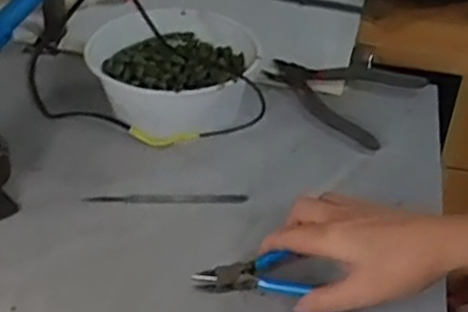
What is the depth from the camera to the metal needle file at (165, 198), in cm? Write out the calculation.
Opposite edges: (82, 198), (249, 198)
Actual span parallel to the image plane ≈ 14.9 cm
Apparent span = 249 - 82 = 167 px
Focal length ≈ 700 px
Depth = focal length · actual span / apparent span = 700 · 14.9 / 167 = 62.5 cm
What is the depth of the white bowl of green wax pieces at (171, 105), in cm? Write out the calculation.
Opposite edges: (83, 55), (261, 55)
Actual span parallel to the image plane ≈ 18.2 cm
Apparent span = 261 - 83 = 178 px
Depth = focal length · actual span / apparent span = 700 · 18.2 / 178 = 71.6 cm
